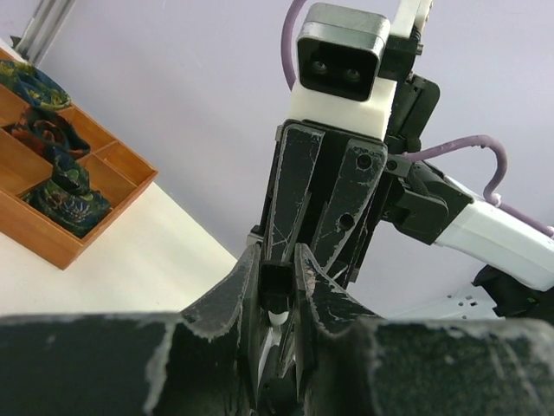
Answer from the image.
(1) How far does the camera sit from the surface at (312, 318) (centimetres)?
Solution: 7.1 cm.
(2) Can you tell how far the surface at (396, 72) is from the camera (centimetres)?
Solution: 17.0 cm.
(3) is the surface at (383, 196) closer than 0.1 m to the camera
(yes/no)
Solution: No.
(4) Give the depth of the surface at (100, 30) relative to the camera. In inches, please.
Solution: 26.4 in.
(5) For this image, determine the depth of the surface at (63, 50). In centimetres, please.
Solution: 69.3 cm.
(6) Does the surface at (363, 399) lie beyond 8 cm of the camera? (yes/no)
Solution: No.
